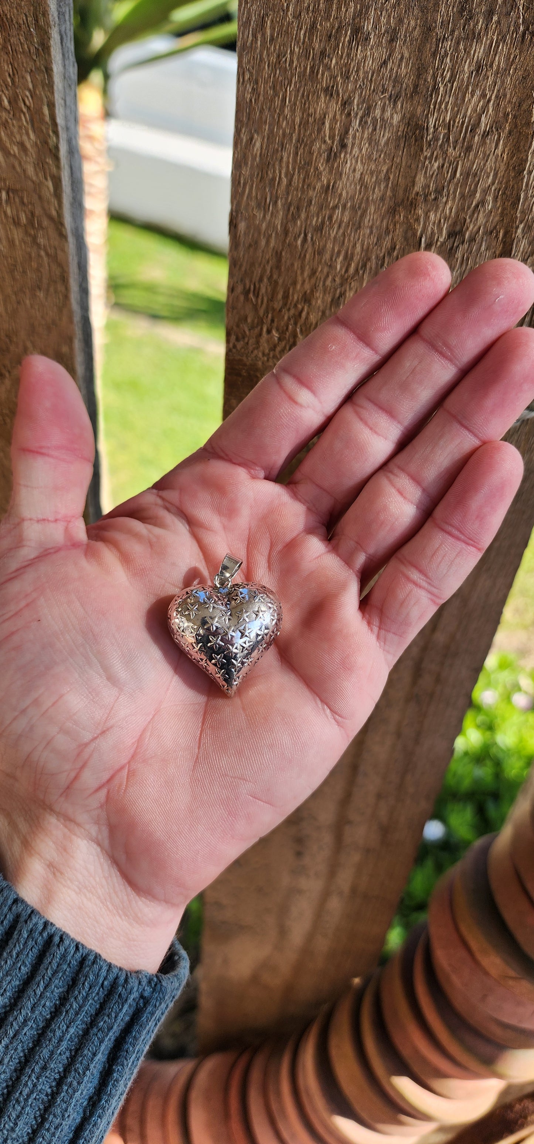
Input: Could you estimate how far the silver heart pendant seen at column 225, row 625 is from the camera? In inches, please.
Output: 9.6 in
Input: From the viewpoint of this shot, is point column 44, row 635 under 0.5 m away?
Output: yes
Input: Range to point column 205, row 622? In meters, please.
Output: 0.245 m
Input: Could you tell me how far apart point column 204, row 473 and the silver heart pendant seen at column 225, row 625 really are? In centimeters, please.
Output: 3.9 cm
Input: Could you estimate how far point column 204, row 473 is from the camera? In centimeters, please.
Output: 25.2 cm
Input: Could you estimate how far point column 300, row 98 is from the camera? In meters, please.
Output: 0.217 m
